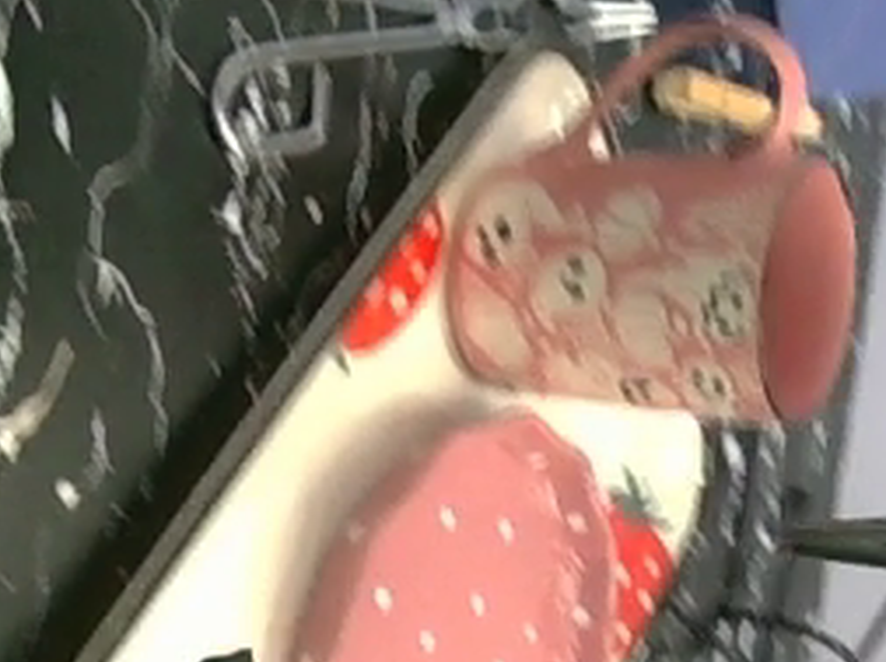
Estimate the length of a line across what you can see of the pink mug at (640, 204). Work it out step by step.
Actual size ≈ 12.5 cm
Edge pixels: (485, 181), (852, 237)
Size in the image = √((852 - 485)² + (237 - 181)²) = 371 px
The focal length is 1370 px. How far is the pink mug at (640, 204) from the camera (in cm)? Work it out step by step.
Distance from the camera = focal length × actual size / size in the image = 1370 × 12.5 / 371 = 46.2 cm
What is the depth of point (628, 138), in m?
0.583
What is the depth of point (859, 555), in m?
0.219
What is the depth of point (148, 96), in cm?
36.9
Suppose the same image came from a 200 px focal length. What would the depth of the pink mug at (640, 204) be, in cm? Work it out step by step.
Distance from the camera = focal length × actual size / size in the image = 200 × 12.5 / 371 = 6.7 cm
